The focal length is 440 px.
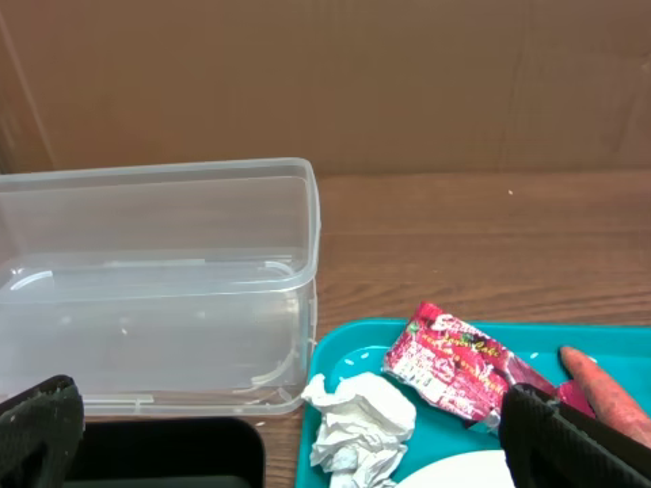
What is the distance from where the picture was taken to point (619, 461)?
2.60 inches

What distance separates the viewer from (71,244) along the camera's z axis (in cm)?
41.8

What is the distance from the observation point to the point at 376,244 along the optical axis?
465 mm

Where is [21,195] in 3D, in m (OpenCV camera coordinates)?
(-0.284, -0.045, 0.388)

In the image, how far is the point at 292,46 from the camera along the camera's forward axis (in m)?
0.54

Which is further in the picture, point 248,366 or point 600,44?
point 600,44

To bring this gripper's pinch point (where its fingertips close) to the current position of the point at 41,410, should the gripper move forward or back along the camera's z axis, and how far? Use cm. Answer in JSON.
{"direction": "back", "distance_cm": 1.8}

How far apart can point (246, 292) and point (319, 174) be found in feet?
1.36

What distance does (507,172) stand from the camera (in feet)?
1.99

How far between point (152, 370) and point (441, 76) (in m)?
0.47

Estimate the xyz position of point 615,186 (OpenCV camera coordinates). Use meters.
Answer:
(0.354, -0.071, 0.565)

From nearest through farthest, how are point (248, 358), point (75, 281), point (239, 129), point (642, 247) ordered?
1. point (248, 358)
2. point (75, 281)
3. point (642, 247)
4. point (239, 129)

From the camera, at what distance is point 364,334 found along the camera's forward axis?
33.3 centimetres

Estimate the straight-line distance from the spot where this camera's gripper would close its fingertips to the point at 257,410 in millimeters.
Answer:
206

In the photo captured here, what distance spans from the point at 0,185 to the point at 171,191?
0.521 feet

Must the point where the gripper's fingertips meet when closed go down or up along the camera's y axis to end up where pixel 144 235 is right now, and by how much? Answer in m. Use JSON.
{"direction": "up", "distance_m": 0.043}

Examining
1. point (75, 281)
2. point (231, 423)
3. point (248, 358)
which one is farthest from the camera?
point (75, 281)

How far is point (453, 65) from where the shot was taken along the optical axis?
547 millimetres

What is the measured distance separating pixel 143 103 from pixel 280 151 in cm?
20.1

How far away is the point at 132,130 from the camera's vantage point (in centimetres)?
61.4

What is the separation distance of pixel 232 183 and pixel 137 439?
226 millimetres

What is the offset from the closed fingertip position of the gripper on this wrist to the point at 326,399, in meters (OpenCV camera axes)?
(0.008, 0.053, 0.152)

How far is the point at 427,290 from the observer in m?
0.40

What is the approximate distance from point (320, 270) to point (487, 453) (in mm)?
230

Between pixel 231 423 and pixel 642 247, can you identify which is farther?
pixel 642 247

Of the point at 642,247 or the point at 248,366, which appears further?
the point at 642,247

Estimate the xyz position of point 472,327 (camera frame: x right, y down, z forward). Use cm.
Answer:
(10.1, 5.8, 31.3)
